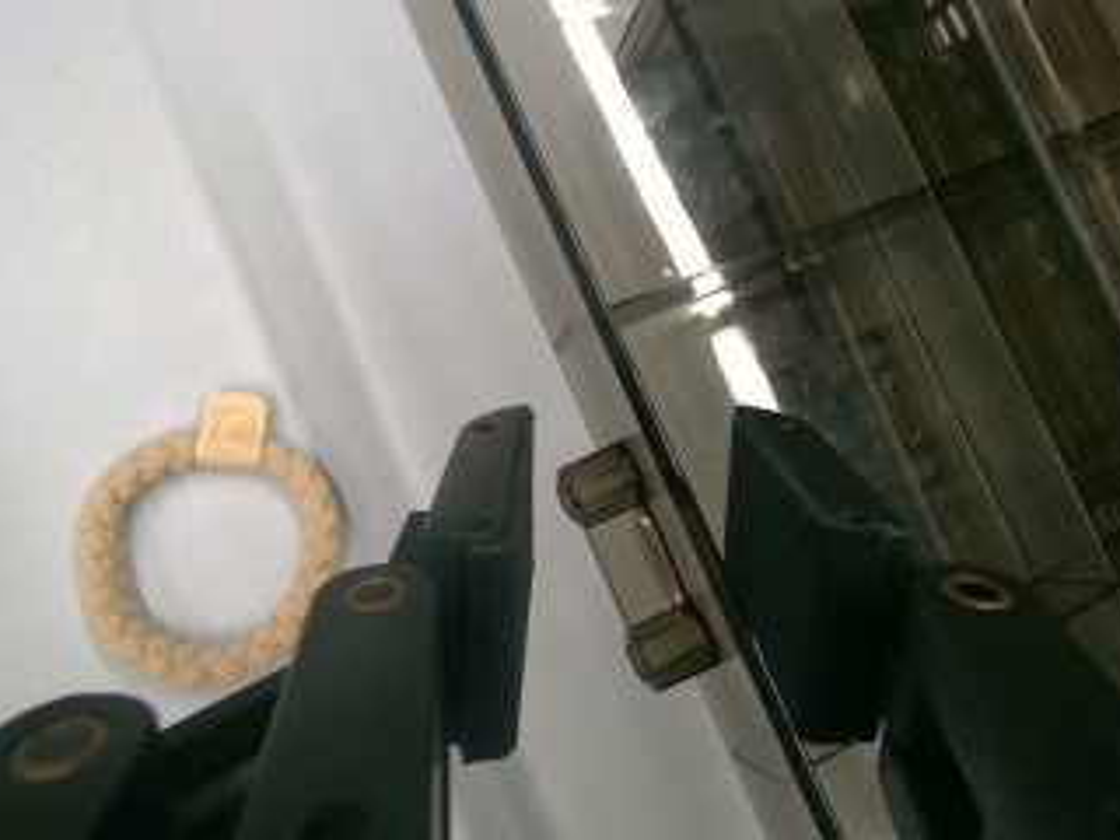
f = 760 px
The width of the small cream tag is 14 mm.
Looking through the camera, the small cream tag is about 171 mm away.
